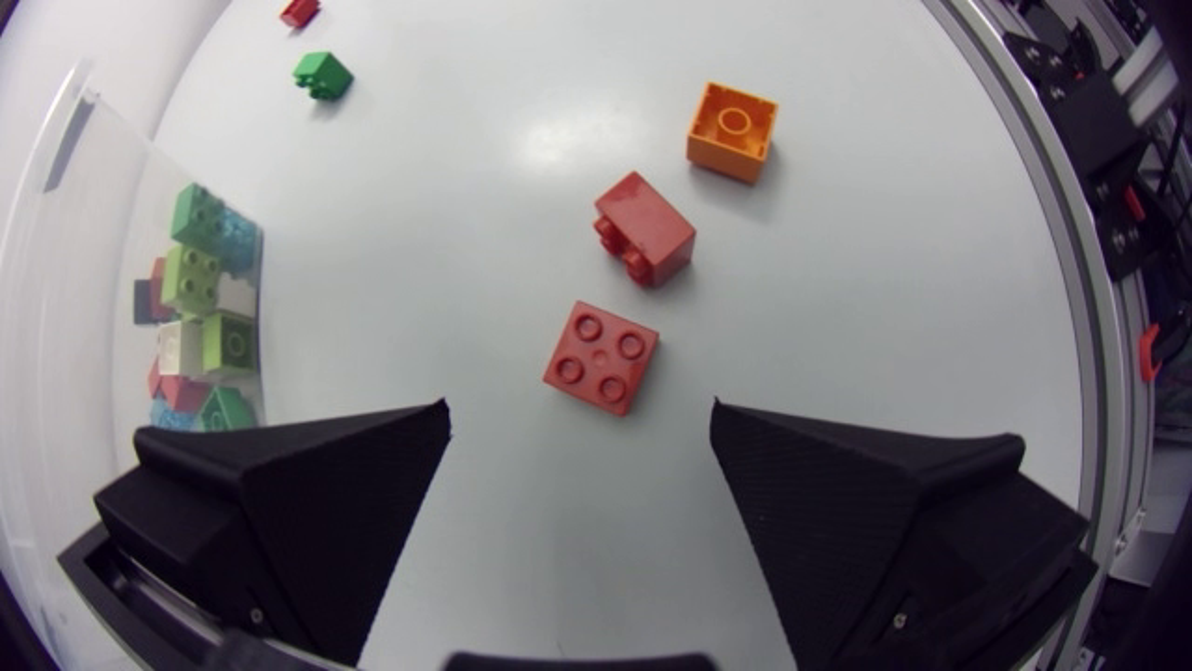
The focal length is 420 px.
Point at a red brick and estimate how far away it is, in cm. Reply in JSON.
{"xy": [600, 355], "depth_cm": 14.3}
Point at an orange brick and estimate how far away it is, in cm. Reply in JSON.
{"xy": [732, 129], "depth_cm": 15.8}
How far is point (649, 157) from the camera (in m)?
0.176
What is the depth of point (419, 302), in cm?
18.3
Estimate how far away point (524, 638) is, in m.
0.143
